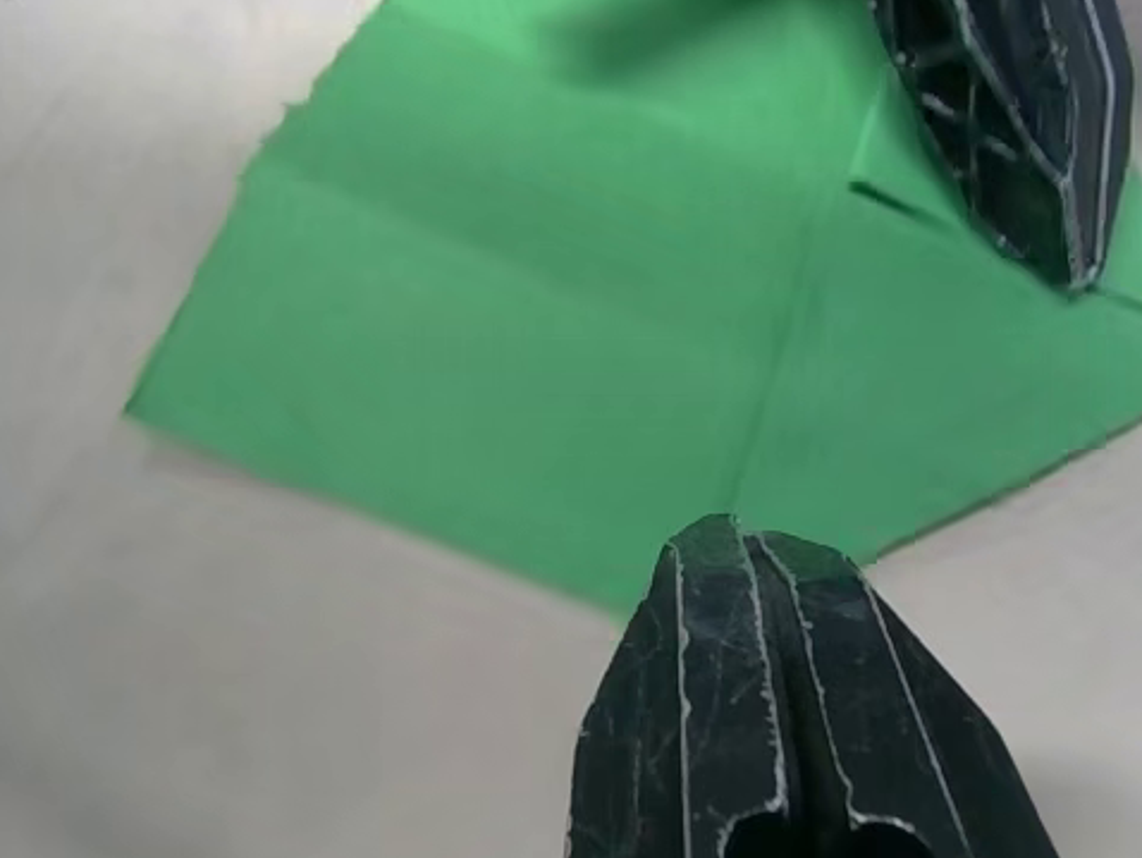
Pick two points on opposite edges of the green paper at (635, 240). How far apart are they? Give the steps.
Real size ≈ 12.7 cm
Edge pixels: (321, 80), (1061, 459)
Apparent size = √((1061 - 321)² + (459 - 80)²) = 831 px
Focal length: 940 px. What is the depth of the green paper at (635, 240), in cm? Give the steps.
Depth = focal length · real size / apparent size = 940 · 12.7 / 831 = 14.4 cm
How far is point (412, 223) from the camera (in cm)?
13.9
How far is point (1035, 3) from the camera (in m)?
0.123
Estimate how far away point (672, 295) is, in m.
0.141
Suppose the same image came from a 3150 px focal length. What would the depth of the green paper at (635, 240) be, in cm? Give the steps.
Depth = focal length · real size / apparent size = 3150 · 12.7 / 831 = 48.1 cm
